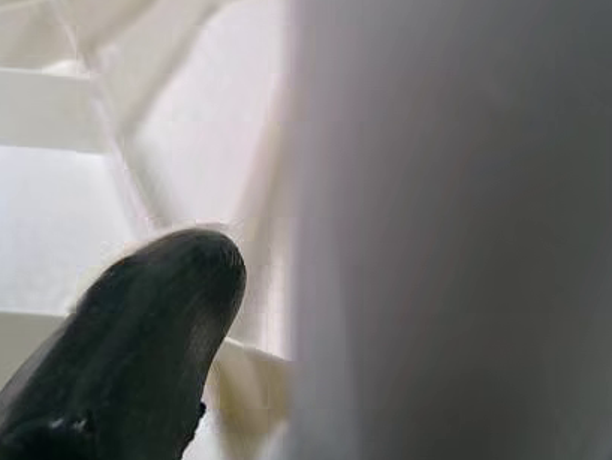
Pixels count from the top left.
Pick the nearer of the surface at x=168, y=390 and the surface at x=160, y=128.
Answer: The surface at x=168, y=390
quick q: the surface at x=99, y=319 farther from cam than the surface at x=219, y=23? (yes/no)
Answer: No
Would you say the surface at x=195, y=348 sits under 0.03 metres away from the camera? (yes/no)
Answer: No
